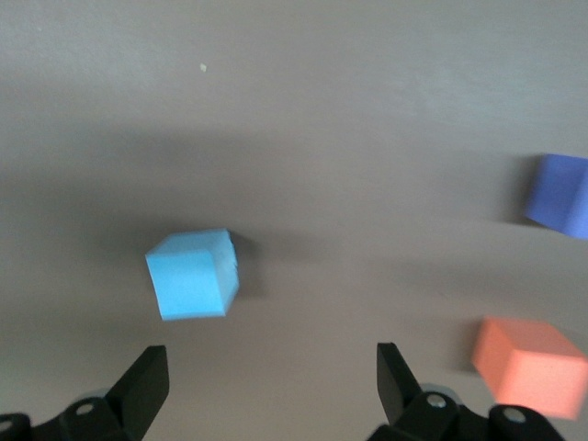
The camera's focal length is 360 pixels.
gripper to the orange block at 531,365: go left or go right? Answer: right
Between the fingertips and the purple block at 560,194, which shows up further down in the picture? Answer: the fingertips
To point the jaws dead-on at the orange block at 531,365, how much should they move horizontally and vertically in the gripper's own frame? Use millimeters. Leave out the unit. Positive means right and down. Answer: [215, 80]
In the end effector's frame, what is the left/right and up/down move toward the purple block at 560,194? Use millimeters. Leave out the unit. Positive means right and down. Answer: [225, -68]
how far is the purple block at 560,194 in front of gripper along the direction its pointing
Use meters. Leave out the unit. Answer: 0.126
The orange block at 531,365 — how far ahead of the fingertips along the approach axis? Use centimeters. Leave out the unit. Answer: 13.0
